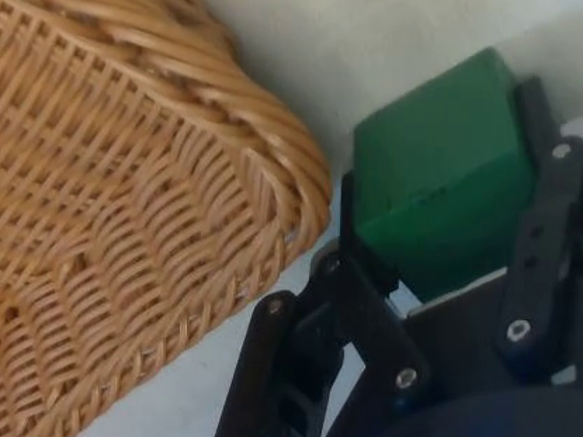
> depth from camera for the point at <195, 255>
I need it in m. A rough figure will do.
Depth: 0.25m.
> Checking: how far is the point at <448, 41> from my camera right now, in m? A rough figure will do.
It's 0.24m away.
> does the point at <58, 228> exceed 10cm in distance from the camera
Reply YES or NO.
YES
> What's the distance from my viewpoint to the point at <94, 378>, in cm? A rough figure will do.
About 27cm from the camera.
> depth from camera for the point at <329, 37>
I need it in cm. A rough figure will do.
About 25cm.
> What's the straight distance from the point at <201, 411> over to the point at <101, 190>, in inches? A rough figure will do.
Straight line: 6in.
